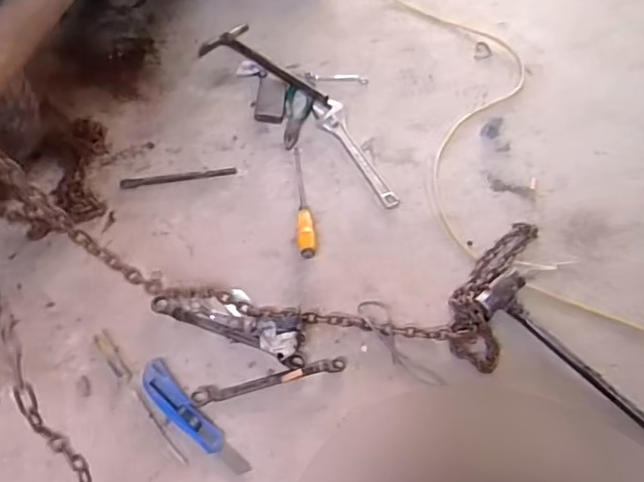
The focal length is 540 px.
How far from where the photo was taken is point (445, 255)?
96.3 centimetres

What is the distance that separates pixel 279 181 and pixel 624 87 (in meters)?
0.782

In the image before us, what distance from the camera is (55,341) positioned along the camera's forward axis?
779mm

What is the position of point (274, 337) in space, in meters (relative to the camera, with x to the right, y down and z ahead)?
(-0.066, 0.134, 0.746)

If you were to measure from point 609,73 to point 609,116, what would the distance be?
0.188 metres

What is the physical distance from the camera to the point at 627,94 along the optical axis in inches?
44.76

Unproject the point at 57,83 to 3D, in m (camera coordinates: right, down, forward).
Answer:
(-0.536, -0.320, 1.095)

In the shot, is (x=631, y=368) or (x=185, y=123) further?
(x=185, y=123)

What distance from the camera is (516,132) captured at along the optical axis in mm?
1172

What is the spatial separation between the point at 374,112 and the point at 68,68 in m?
0.643

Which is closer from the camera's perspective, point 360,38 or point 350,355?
point 350,355

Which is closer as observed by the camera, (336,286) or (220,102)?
(336,286)

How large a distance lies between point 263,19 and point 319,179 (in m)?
0.494

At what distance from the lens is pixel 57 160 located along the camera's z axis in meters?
0.968

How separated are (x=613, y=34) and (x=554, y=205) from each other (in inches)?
25.80

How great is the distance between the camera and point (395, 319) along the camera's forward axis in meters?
0.870

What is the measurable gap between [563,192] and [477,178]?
6.38 inches

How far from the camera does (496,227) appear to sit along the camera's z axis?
1009 millimetres

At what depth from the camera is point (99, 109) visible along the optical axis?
1053 mm

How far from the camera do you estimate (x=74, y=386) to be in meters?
0.738

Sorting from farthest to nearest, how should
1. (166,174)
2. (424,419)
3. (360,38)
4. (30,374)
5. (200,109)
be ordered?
(360,38) > (200,109) > (166,174) > (424,419) > (30,374)

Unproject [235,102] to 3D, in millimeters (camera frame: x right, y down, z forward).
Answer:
(-178, -286, 1114)

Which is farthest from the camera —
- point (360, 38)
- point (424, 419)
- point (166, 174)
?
point (360, 38)
